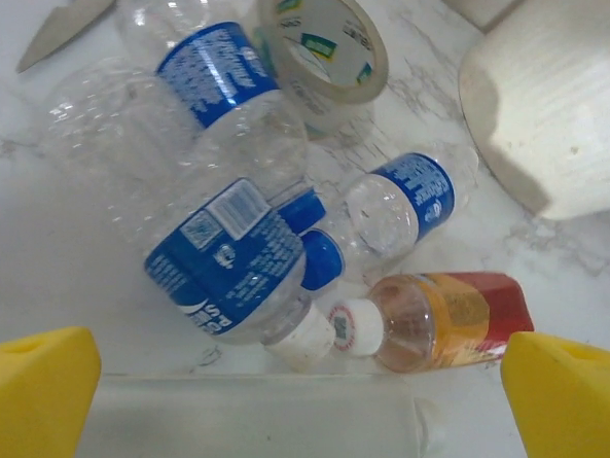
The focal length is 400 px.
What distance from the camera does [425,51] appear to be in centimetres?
40.6

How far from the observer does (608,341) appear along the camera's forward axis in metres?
0.420

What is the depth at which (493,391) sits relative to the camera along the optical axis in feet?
1.009

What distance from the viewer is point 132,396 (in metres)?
0.135

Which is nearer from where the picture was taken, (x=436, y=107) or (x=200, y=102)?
(x=200, y=102)

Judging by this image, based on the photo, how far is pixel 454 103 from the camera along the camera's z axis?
1.327 ft

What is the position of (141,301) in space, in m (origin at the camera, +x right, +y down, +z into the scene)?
(-0.081, 0.036, 0.197)

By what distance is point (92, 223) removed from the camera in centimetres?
19.5

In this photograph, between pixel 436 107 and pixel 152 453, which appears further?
pixel 436 107

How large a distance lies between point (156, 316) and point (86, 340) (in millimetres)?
111

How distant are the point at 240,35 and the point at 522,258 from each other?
325mm

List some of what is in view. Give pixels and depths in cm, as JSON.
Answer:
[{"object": "orange-red-labelled bottle", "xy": [452, 315], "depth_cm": 22.4}]

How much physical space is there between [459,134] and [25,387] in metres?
0.396

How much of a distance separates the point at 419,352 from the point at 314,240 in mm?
82

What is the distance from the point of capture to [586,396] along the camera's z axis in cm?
7.0

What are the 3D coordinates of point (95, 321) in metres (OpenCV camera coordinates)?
(-0.097, 0.043, 0.184)

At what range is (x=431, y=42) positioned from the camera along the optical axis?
41.7cm

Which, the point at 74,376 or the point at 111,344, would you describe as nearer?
the point at 74,376
